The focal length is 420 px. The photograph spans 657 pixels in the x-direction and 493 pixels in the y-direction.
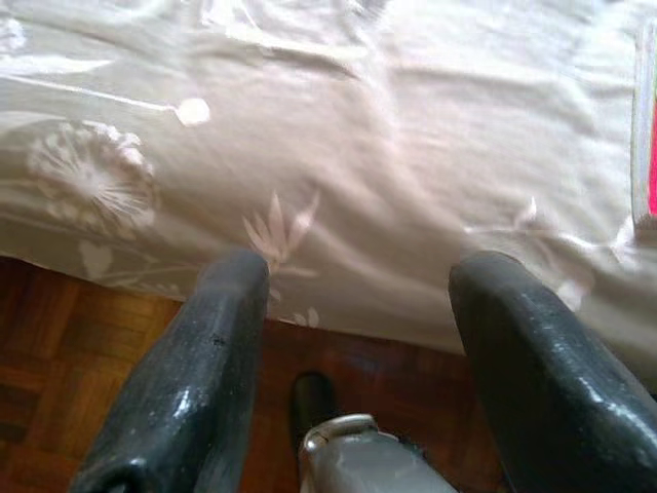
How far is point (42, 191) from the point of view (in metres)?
0.283

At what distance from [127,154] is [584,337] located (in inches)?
11.02

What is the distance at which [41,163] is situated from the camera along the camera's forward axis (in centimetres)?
27.6

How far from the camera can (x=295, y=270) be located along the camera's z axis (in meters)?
0.292

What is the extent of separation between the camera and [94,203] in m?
0.281

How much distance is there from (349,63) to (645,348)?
283 mm

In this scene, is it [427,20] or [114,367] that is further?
[114,367]

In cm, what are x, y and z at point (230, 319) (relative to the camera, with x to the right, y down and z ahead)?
(-1.6, 1.2, 6.8)

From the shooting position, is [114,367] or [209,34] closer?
[209,34]

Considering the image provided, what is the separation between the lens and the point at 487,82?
0.286 metres

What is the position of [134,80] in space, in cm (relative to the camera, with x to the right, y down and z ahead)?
(-12.8, -11.2, 27.7)

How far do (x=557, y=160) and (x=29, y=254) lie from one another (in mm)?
422

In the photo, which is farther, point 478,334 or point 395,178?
point 395,178

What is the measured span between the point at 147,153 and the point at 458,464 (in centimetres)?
65.2

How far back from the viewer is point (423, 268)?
27.9 centimetres

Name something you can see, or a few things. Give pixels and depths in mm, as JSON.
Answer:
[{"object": "wooden floor", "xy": [62, 350], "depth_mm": 677}]

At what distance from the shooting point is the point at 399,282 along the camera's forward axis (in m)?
0.288

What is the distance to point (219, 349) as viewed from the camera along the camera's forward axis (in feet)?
0.205
